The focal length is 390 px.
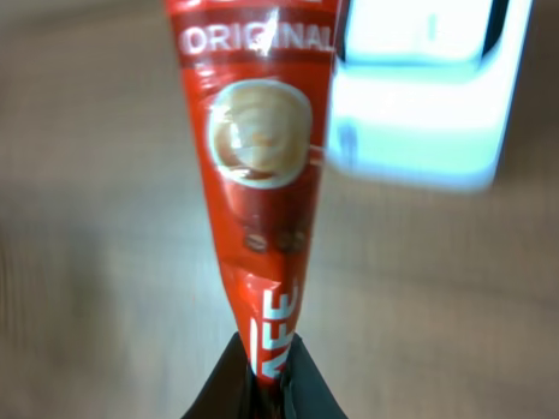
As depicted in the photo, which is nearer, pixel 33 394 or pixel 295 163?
pixel 295 163

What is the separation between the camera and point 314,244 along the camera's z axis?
0.789 ft

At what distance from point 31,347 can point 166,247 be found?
0.143 meters

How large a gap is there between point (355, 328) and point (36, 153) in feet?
1.180

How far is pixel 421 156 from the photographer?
207 mm

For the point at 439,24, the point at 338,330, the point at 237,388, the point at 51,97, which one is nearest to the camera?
the point at 237,388

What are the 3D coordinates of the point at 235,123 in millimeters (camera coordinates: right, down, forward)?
(-7, -14, 63)

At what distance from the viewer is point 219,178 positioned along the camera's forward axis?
0.066m

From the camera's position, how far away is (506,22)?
0.537ft

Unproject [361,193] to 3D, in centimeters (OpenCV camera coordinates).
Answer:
(5.0, -1.0, 23.9)

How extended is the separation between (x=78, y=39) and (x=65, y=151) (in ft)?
0.489

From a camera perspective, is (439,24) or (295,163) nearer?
(295,163)

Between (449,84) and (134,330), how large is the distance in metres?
0.247

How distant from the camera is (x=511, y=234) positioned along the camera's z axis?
201 mm

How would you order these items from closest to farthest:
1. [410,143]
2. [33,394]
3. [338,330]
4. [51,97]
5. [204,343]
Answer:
[410,143] < [338,330] < [204,343] < [33,394] < [51,97]

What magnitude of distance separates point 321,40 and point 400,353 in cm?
18.1

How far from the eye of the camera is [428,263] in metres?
0.211

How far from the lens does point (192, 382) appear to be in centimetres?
24.2

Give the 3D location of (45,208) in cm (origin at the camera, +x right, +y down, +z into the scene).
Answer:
(-21.8, -0.1, 35.5)

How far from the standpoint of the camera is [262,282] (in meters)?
0.070

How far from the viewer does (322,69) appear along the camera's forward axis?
65mm

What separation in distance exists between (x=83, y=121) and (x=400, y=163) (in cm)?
30.8

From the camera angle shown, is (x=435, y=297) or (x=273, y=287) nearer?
(x=273, y=287)
